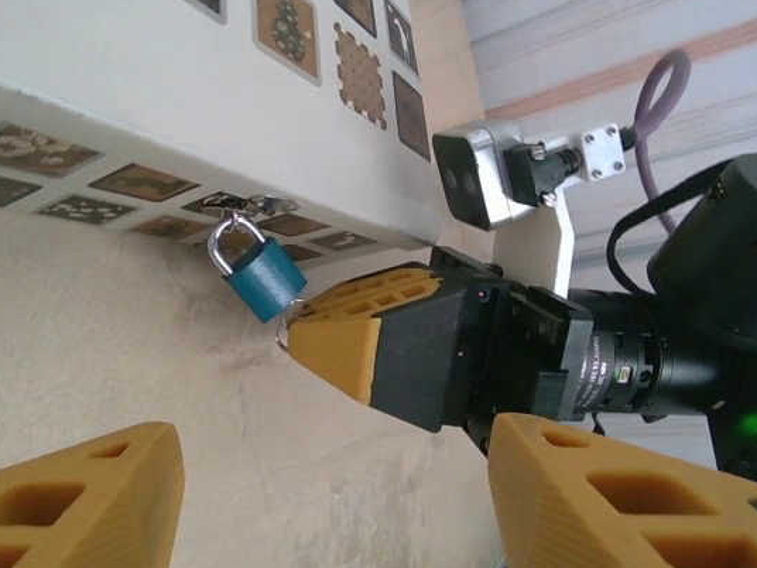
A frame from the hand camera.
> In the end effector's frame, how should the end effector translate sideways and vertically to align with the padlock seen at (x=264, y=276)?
Move the gripper 0.02 m to the left and 0.03 m down.
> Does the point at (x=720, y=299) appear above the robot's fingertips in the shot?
Yes.
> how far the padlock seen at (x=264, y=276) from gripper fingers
My estimate: 0.12 m.
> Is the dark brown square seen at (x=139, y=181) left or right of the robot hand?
Confirmed: left.
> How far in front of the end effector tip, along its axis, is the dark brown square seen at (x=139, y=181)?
0.09 m more.
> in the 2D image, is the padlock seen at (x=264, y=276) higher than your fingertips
Yes.
